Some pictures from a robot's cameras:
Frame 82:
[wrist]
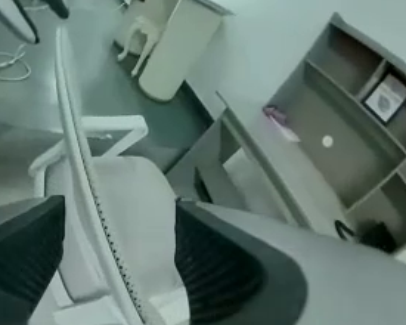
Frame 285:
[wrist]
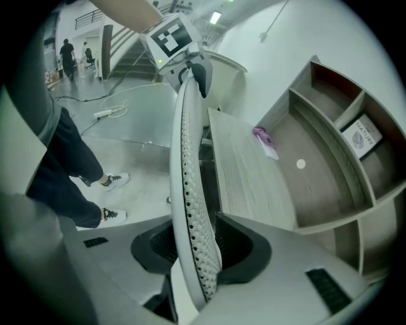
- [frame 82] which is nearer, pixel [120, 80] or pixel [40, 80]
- Pixel [40, 80]
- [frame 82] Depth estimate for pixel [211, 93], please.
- 166cm
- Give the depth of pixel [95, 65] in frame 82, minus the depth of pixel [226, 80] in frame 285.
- 64cm
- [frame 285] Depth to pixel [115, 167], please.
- 79cm
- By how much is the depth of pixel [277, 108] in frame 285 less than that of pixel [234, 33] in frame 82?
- 105cm
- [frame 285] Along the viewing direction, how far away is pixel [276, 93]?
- 52cm
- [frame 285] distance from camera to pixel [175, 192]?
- 8cm
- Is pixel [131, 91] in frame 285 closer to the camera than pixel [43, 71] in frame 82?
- No
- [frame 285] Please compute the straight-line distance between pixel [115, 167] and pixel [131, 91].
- 126cm
